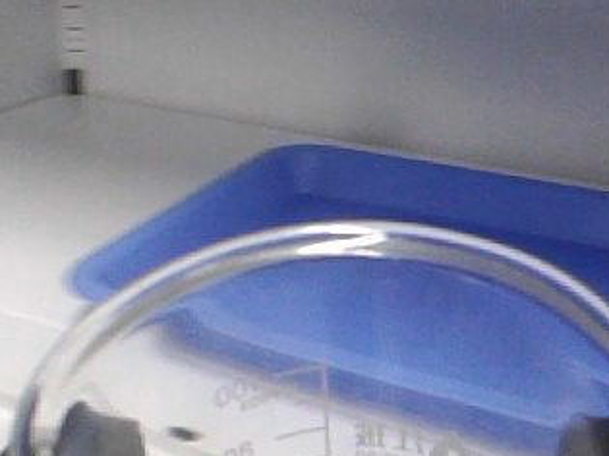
[request] Would you say pixel column 522, row 22 sits under 90 centimeters away from the camera?
[reply] Yes.
[request] What's the depth of pixel column 354, row 58 in this frame? A rough figure will do.
[reply] 77 centimeters.
[request] how far apart pixel column 316, row 213 and pixel column 209, row 285
A rough figure will do.
[reply] 49 centimeters.
[request] depth from camera for pixel column 316, row 213
A rough figure will do.
[reply] 61 centimeters.
[request] how far away is pixel column 314, row 412 from pixel column 93, row 385
A rough figure will do.
[reply] 3 centimeters.
[request] Does the gap between the lens and pixel column 209, row 285 exceed 7.8 centimeters?
[reply] Yes.
